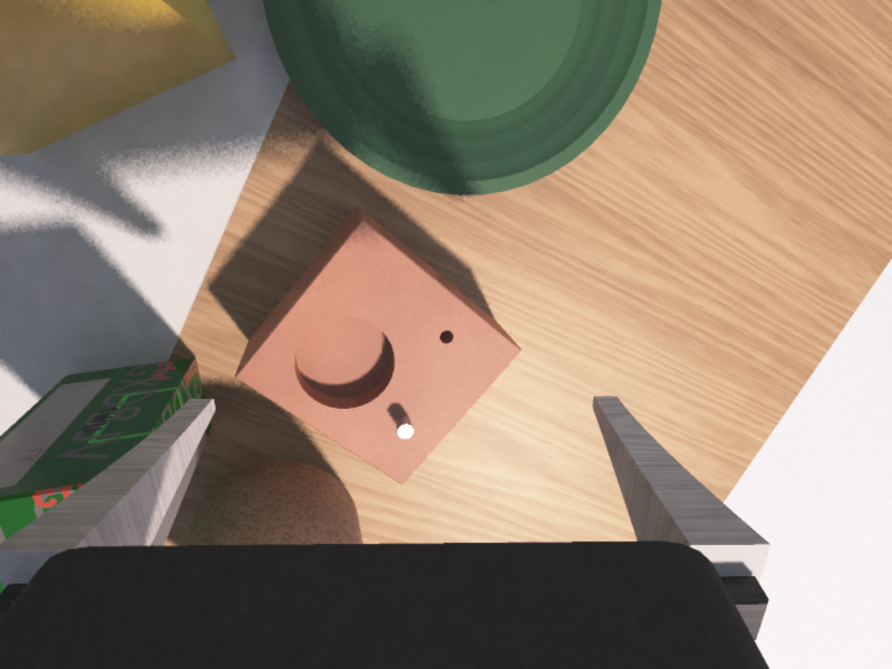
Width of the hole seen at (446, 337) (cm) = 0.5
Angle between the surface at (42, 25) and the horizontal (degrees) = 90
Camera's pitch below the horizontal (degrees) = 69
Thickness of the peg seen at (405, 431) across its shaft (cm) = 0.5
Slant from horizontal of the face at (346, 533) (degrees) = 88
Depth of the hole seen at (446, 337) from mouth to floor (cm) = 0.5
